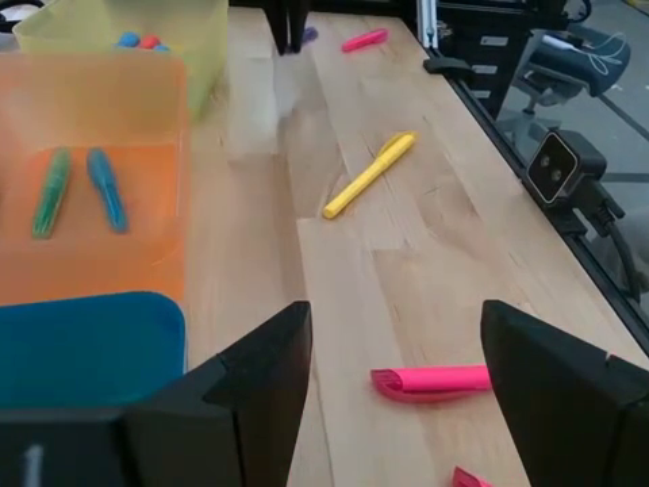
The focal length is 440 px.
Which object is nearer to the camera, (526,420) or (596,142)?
(526,420)

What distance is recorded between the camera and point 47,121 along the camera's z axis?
331 mm

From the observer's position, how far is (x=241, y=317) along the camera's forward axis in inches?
9.69

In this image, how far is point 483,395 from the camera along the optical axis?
8.69 inches

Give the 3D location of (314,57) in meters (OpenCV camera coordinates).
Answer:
(-0.010, -0.215, 0.510)

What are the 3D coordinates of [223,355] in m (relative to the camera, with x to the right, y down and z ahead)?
(-0.017, 0.019, 0.076)

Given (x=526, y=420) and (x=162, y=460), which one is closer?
(x=162, y=460)

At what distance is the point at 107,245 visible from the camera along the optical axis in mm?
192

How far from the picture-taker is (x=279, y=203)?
1.043ft

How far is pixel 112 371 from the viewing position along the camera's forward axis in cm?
17.4

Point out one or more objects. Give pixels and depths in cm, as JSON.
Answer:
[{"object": "pink marker", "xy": [431, 383], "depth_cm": 21.4}, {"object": "blue marker", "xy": [107, 191], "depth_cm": 30.0}]

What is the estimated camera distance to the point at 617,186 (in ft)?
6.12

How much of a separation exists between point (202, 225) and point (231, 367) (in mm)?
237

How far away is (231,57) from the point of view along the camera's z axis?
1.602 ft

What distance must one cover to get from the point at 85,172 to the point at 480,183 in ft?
0.99

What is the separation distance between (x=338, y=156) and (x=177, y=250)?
18.0 cm

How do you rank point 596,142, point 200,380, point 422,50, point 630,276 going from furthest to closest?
point 596,142
point 422,50
point 630,276
point 200,380

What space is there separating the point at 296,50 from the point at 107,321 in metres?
0.33
